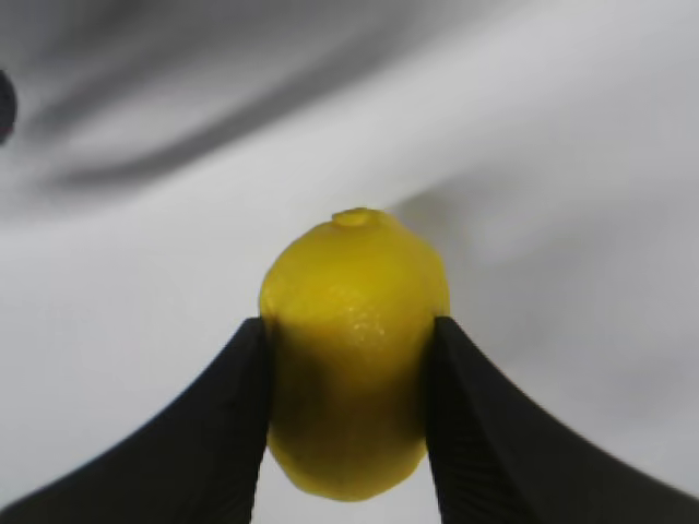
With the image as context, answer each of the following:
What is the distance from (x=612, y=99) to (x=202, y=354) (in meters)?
0.16

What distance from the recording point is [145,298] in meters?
0.20

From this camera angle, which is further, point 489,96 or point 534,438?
point 489,96

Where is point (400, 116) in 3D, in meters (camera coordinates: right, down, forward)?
(0.016, -0.041, 0.174)

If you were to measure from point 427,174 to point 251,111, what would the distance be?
61 mm

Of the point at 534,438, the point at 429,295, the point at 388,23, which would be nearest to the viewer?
the point at 534,438

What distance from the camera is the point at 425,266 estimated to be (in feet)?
0.40

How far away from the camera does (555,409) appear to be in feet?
0.64

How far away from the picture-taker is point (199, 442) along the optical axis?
72mm

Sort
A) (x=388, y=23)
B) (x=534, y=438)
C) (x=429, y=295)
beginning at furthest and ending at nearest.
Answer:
(x=388, y=23)
(x=429, y=295)
(x=534, y=438)

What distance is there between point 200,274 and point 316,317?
9.5 centimetres

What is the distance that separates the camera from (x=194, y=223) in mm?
187

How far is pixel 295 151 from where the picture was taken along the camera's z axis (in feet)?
0.58

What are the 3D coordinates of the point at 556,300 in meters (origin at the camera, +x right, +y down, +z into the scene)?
(0.070, 0.020, 0.185)

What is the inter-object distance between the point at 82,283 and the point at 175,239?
1.57 inches

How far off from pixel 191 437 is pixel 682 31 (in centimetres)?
17.1

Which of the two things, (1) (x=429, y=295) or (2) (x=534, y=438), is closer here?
(2) (x=534, y=438)

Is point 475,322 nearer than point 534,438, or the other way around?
point 534,438

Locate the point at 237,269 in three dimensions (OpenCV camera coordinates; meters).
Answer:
(-0.041, 0.010, 0.190)

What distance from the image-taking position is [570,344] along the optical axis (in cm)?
18.8

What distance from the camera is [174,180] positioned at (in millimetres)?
183

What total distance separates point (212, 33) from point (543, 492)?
0.524 ft

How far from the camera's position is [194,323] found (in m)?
0.20
